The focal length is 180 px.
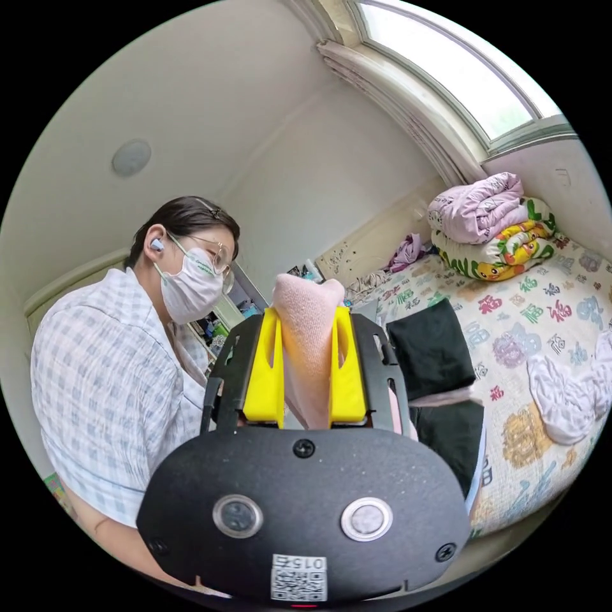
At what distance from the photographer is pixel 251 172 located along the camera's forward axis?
207.6 cm

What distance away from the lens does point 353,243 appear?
2.018 metres

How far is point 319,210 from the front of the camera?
2.020m

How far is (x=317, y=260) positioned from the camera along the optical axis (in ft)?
7.538

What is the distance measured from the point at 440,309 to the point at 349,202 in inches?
69.98

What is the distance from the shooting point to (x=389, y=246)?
183.6 centimetres

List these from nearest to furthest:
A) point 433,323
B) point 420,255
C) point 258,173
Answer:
point 433,323 → point 420,255 → point 258,173

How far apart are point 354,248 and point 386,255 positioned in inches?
15.38

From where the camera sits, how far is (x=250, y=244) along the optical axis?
259.0 centimetres

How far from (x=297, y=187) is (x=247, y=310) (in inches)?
78.71

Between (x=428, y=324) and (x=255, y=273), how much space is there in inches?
102.71

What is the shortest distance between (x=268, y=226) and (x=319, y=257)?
34.27 inches

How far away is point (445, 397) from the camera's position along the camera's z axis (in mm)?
376

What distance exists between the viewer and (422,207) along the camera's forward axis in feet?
4.953

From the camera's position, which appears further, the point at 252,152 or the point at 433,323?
the point at 252,152

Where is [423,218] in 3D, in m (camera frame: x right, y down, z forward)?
(1.310, -0.992, 1.547)

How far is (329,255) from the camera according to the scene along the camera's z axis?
219.9 cm

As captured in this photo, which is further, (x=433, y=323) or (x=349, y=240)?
(x=349, y=240)

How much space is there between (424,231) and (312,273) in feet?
4.805

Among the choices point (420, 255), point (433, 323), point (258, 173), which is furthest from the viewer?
point (258, 173)

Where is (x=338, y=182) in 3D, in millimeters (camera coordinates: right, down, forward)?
(403, -1490, 1780)

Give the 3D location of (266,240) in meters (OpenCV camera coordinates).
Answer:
(-0.542, -1.003, 2.454)

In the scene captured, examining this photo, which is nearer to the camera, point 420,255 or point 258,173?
point 420,255
